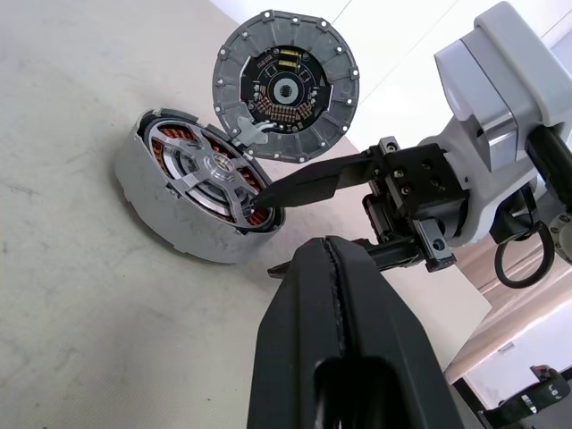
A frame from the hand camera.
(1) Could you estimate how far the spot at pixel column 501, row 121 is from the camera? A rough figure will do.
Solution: approx. 5 inches
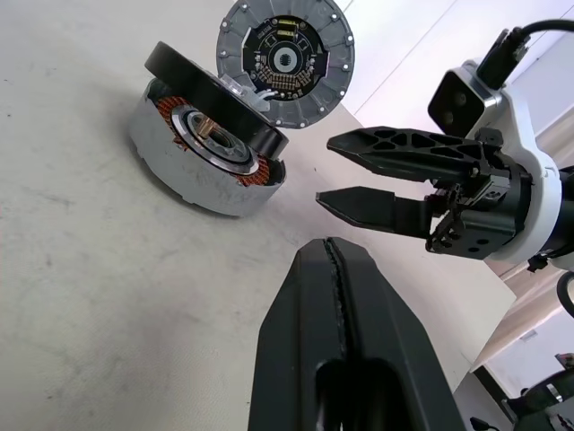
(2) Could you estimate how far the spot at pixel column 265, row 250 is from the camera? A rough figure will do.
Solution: approx. 8 inches
